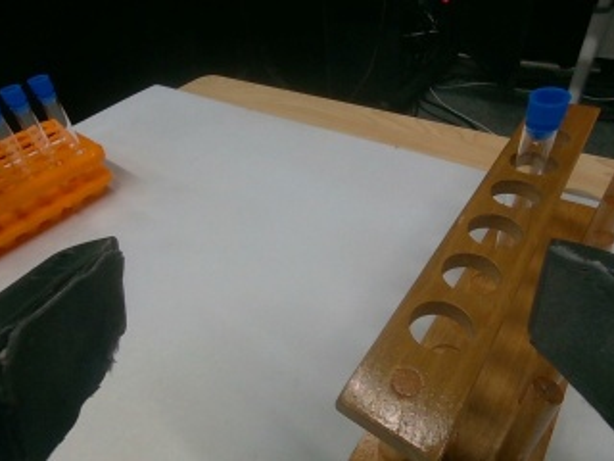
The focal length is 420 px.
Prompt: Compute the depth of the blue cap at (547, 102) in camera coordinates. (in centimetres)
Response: 18.8 cm

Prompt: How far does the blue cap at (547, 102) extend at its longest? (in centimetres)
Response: 2.2 cm

